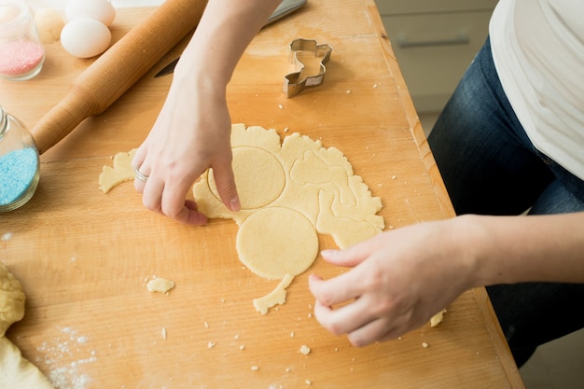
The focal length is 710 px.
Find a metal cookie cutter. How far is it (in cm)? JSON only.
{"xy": [310, 80], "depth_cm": 79.5}
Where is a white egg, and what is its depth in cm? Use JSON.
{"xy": [85, 37], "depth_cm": 76.8}
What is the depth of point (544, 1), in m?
0.71
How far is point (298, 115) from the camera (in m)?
0.79
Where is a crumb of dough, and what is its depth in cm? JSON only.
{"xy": [118, 171], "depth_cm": 72.6}
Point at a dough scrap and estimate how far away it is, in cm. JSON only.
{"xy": [292, 193], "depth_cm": 74.3}
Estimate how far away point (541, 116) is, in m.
0.72
